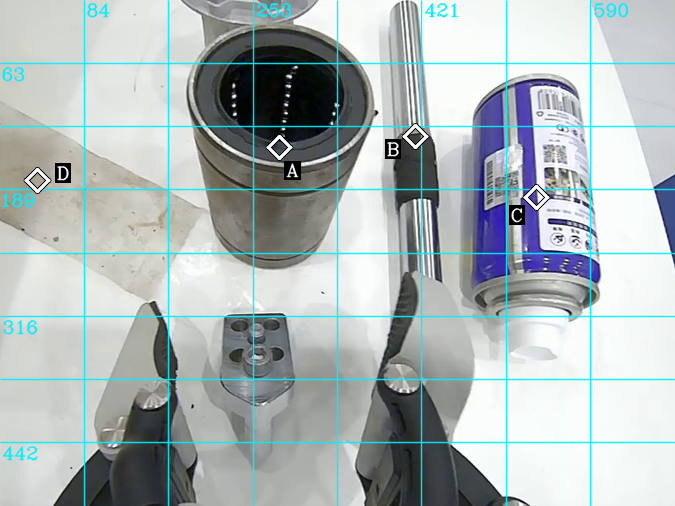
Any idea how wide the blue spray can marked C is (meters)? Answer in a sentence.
To grasp the blue spray can marked C, the gripper must open about 0.043 m.

